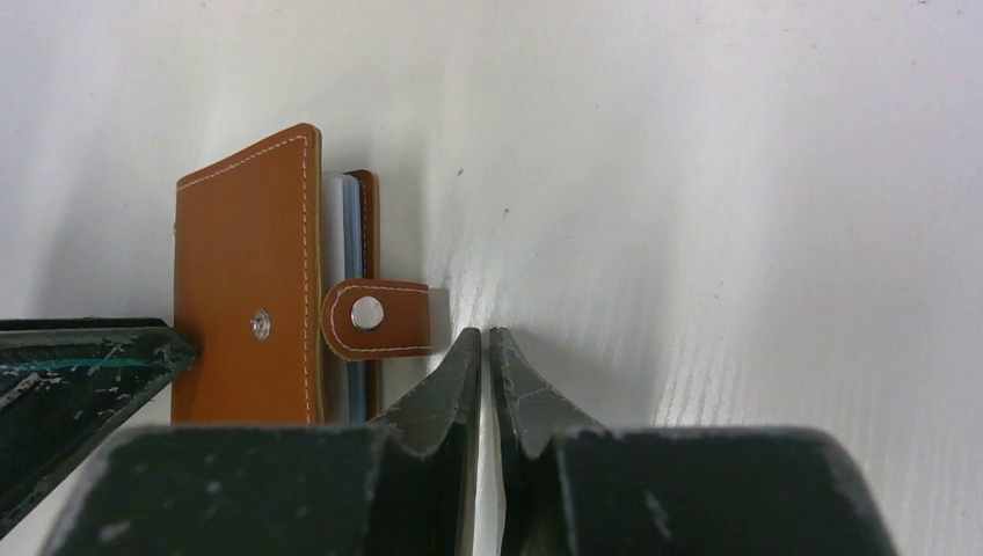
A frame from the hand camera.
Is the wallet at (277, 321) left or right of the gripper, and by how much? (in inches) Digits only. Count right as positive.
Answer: -2.1
